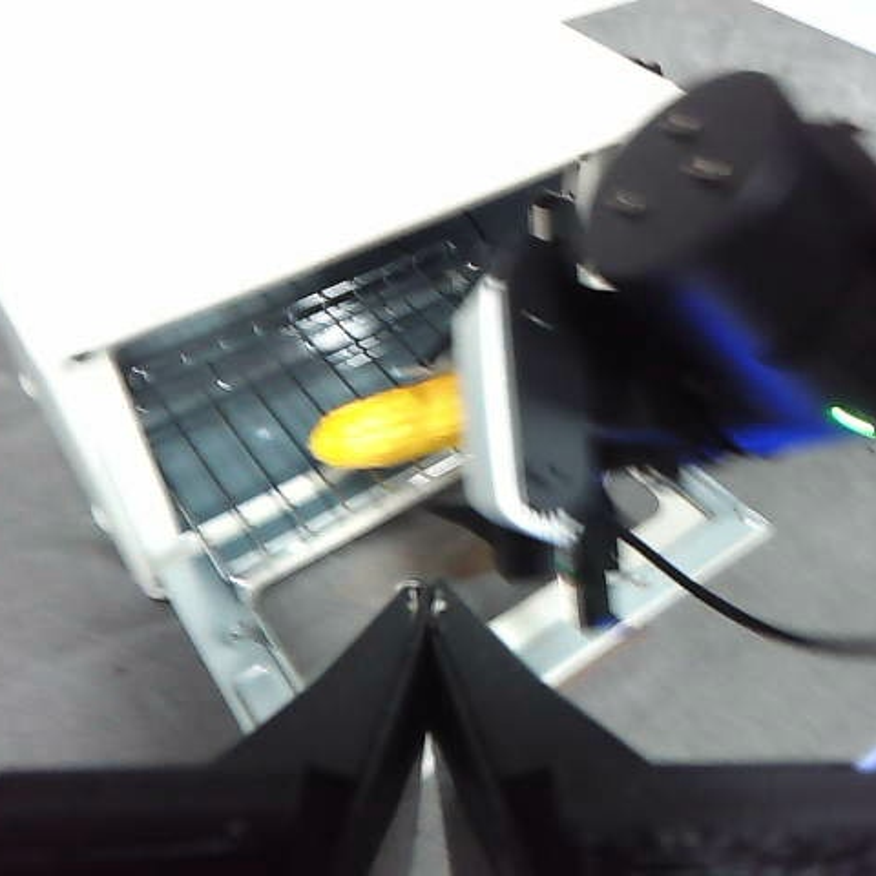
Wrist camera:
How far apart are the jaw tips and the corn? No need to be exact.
30 cm
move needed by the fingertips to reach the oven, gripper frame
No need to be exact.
left: 7 cm, then up: 6 cm, then forward: 32 cm
